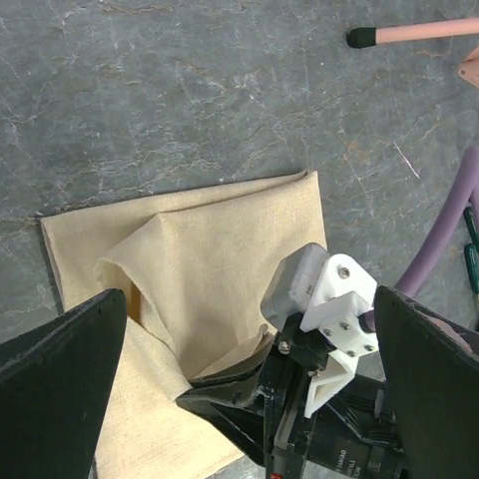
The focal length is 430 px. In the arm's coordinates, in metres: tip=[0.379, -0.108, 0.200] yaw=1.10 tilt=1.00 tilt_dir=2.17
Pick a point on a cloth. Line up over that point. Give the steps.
Cloth: pixel (189, 248)
Where the gripper would land: (88, 256)
Error right in the image ≈ 0.080 m
Error up in the image ≈ 0.001 m
Image right, in the arm's axes = (cos(yaw), sin(yaw)) = (cos(1.10), sin(1.10)) = (0.454, 0.891)
Image up, in the arm's axes = (-sin(yaw), cos(yaw)) = (-0.891, 0.454)
Move = error right × image right + error up × image up = 0.080 × (0.454, 0.891) + 0.001 × (-0.891, 0.454) = (0.035, 0.072) m
New position = tip + move = (0.379, -0.108) + (0.035, 0.072) = (0.414, -0.036) m
Length of the move = √(0.035² + 0.072²) = 0.080 m
Lined up before the move (within 0.02 m)? 0.080 ≥ 0.02, so no
